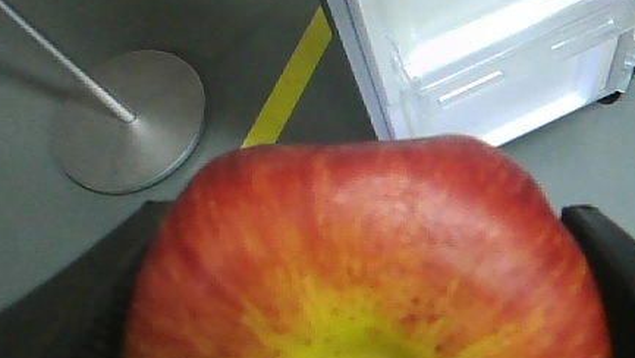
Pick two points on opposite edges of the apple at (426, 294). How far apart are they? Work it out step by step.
Actual size: about 5.9 cm
Edges: (135, 294), (597, 294)
Apparent size = 597 - 135 = 462 px
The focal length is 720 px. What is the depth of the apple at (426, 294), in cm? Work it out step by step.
Distance = focal length * actual size / apparent size = 720 * 5.9 / 462 = 9.2 cm
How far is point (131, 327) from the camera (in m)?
0.089
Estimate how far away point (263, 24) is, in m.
1.398
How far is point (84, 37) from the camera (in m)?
1.455
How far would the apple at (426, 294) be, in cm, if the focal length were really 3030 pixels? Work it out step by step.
Distance = focal length * actual size / apparent size = 3030 * 5.9 / 462 = 38.7 cm
